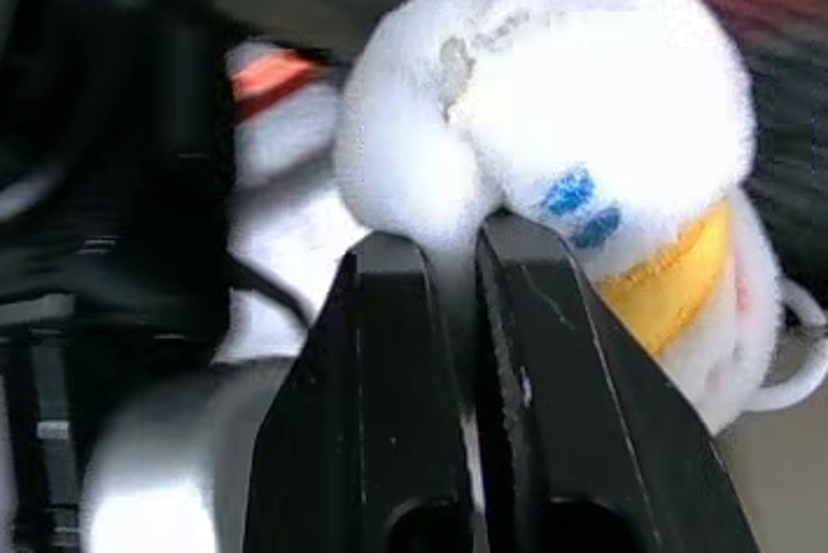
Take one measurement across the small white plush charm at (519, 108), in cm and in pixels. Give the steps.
True span ≈ 5.8 cm
Edge pixels: (378, 28), (775, 254)
Apparent span = √((775 − 378)² + (254 − 28)²) = 457 px
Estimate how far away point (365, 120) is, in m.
0.101
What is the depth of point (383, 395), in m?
0.069
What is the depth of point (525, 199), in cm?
9.4
